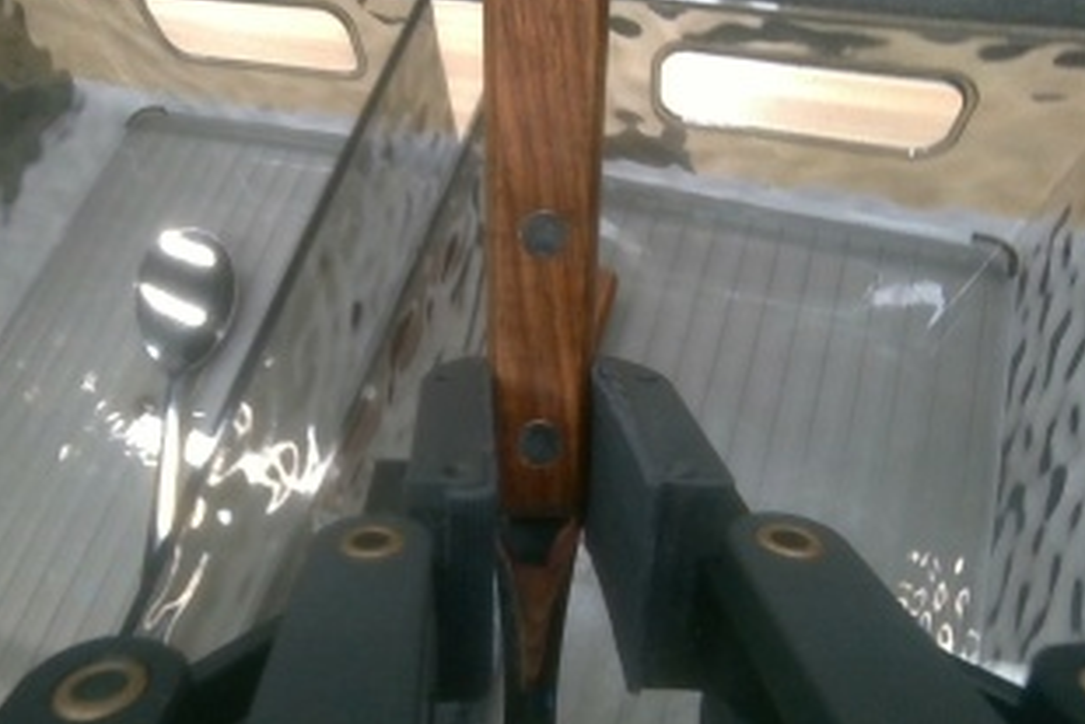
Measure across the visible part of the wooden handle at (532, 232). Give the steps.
True size ≈ 1.2 cm
Edge pixels: (488, 232), (596, 232)
Apparent size = 596 - 488 = 108 px
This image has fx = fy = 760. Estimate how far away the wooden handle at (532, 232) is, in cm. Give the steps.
Depth = focal length * true size / apparent size = 760 * 1.2 / 108 = 8.4 cm
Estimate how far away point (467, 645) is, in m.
0.075
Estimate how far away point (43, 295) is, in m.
0.289
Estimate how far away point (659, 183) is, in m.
0.271
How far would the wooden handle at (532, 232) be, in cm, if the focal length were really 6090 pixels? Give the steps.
Depth = focal length * true size / apparent size = 6090 * 1.2 / 108 = 67.7 cm
